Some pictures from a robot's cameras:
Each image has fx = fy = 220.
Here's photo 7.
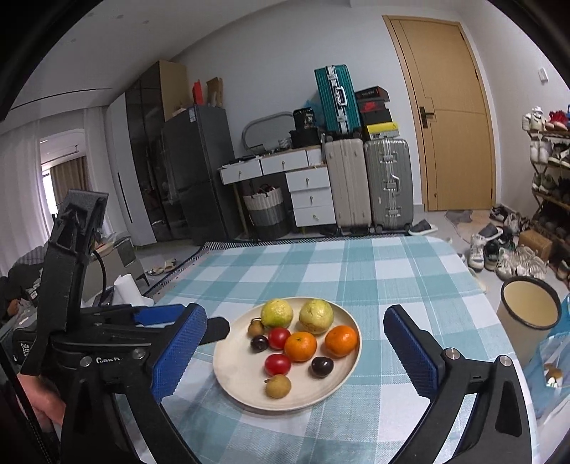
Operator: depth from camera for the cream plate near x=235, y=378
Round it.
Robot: Approx. 24 cm
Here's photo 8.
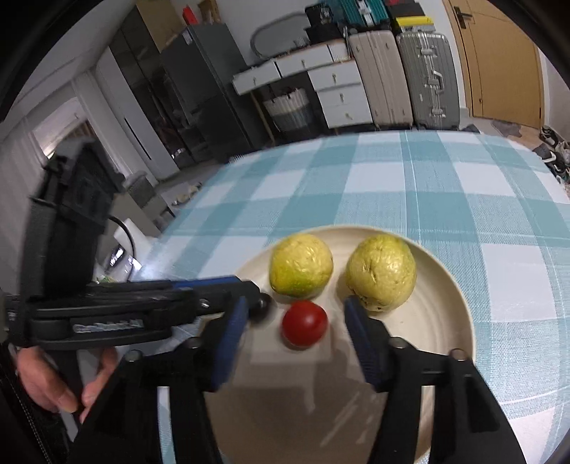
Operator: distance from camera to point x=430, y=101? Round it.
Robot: Approx. 96 cm
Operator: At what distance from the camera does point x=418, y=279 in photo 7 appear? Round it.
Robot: Approx. 36 cm
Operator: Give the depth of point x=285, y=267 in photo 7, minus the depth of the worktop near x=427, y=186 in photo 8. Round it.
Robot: 30 cm
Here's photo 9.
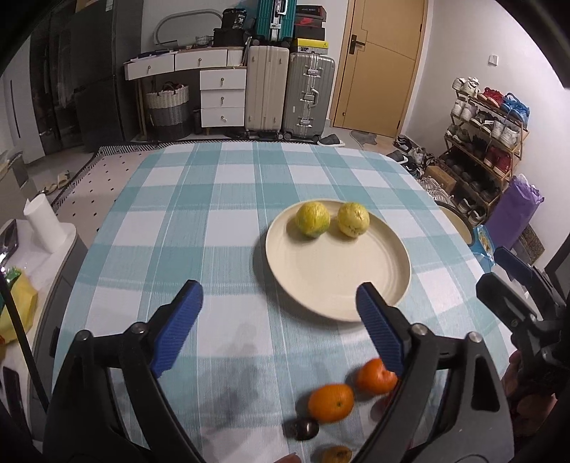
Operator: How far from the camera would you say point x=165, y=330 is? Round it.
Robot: Approx. 7 cm
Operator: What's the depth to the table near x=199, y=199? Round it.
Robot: Approx. 35 cm
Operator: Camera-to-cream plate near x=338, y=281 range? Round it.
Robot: Approx. 26 cm
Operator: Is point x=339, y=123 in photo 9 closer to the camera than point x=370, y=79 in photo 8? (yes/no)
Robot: No
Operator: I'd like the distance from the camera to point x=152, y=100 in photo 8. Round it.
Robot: Approx. 168 cm
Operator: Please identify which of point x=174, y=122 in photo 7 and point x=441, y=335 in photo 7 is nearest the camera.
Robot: Point x=441, y=335 in photo 7
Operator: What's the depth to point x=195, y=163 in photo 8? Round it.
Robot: Approx. 236 cm
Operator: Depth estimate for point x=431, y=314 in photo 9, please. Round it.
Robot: Approx. 23 cm
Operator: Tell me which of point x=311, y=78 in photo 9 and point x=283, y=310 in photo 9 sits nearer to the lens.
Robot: Point x=283, y=310 in photo 9
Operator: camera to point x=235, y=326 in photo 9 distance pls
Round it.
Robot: Approx. 21 cm
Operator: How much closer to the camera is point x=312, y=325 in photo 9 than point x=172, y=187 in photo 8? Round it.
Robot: 214 cm
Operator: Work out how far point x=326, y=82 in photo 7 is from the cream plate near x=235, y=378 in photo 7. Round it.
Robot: Approx. 184 cm
